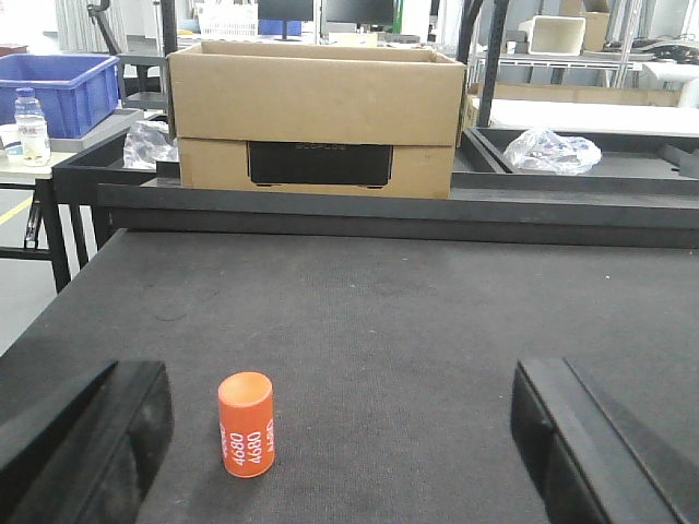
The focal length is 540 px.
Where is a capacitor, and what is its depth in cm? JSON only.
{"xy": [246, 425], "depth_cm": 43.2}
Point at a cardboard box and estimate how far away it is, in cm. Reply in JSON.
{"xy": [315, 108], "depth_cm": 84.5}
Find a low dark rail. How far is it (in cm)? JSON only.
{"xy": [383, 213], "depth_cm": 89.2}
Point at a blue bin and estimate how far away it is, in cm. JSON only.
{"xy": [55, 94], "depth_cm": 134.0}
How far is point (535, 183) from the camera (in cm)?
111.7
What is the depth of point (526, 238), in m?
0.917
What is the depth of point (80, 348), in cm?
61.5
